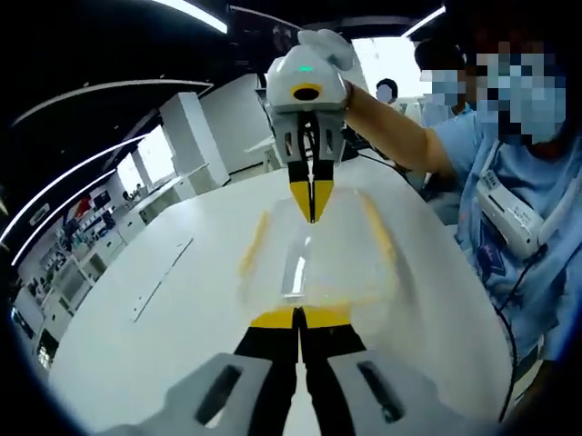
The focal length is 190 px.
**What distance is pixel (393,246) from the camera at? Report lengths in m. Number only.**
0.245

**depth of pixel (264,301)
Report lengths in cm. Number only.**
23.5

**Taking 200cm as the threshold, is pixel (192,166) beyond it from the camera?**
yes

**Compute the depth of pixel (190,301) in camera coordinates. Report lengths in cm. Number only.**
26.6

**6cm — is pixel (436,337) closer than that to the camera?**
no

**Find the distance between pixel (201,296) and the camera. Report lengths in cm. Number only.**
27.1

